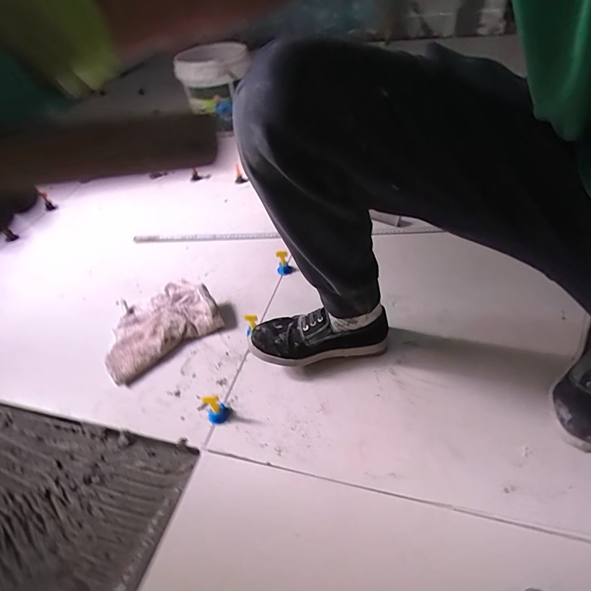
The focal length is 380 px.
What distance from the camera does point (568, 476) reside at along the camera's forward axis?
0.479 m

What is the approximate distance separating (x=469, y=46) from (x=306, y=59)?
81.49 inches

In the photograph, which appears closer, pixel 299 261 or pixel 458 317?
pixel 299 261

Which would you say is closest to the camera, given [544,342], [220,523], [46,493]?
[220,523]

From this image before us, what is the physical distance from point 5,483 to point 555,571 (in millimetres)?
759

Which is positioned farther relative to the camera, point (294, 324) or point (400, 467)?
point (294, 324)

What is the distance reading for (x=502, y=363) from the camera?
61.2 centimetres

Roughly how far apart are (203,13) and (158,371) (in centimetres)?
56.2

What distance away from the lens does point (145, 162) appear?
21.9 cm

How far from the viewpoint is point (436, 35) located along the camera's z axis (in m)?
1.993

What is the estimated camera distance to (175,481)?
0.550 m

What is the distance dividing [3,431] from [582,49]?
2.813 feet

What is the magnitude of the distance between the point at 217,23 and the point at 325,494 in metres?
0.529

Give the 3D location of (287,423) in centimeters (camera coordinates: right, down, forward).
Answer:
(-1.1, 20.2, 58.8)

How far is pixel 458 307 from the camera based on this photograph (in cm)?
72.4

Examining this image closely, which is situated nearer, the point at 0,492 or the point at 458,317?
the point at 0,492

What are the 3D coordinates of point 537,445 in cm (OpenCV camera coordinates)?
(33.9, 21.1, 51.3)

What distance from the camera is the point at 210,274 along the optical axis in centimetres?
86.5

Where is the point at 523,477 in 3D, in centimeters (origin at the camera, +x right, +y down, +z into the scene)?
(30.5, 24.5, 48.9)

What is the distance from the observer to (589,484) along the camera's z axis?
0.468m

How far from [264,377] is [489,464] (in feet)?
1.195

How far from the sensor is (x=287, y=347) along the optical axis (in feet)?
2.014

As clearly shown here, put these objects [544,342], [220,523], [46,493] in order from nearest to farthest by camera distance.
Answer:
[220,523] → [46,493] → [544,342]
